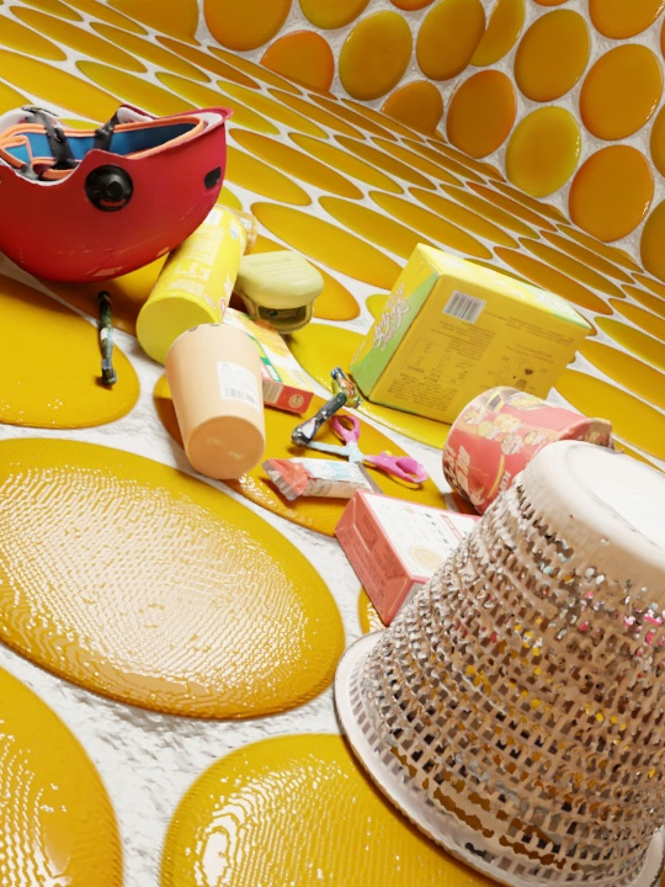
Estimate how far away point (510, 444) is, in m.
0.945
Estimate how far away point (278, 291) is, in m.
1.134
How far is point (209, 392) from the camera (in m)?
0.832
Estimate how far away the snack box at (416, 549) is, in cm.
83.2
